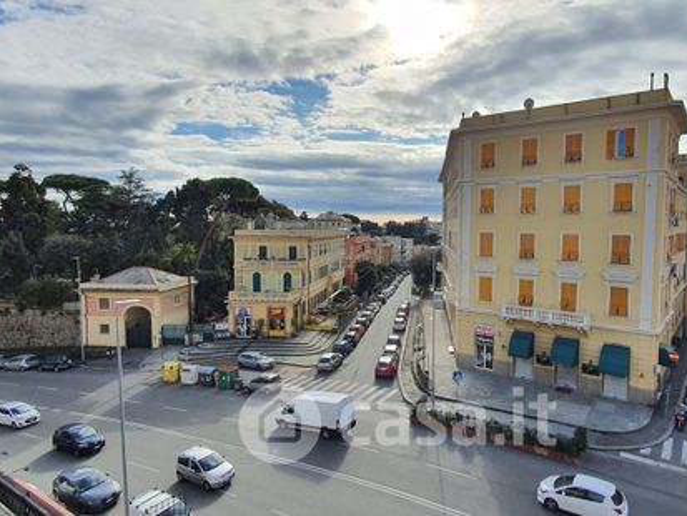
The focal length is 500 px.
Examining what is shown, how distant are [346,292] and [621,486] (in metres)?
48.3

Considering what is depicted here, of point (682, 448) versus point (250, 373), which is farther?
point (250, 373)

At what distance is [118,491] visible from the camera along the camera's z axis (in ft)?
61.4

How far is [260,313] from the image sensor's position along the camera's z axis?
44.2 meters

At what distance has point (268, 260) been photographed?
150ft

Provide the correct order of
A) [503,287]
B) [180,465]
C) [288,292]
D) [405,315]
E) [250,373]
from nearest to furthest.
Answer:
[180,465]
[503,287]
[250,373]
[288,292]
[405,315]

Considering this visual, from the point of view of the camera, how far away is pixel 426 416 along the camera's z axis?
2480cm

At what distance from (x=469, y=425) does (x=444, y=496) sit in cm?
584

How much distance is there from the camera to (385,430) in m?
23.9

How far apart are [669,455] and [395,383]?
634 inches

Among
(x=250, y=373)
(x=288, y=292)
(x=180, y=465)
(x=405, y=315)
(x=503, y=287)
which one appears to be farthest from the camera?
(x=405, y=315)

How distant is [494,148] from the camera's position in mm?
29320

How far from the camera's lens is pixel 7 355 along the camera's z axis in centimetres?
4503

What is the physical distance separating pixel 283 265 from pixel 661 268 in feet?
100

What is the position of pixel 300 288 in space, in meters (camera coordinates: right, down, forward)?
(-3.75, 2.82, 46.04)

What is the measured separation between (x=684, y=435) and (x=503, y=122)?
19.0 m

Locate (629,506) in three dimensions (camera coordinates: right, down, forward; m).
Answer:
(9.97, 8.66, 16.22)

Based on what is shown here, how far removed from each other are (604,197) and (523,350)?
982cm

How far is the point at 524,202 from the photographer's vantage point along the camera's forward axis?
28343mm

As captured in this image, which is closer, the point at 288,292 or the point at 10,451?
the point at 10,451

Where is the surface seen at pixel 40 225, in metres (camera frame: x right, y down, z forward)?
(-31.77, -3.44, 56.69)

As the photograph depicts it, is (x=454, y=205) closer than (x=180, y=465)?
No

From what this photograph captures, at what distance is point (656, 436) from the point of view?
21453 mm
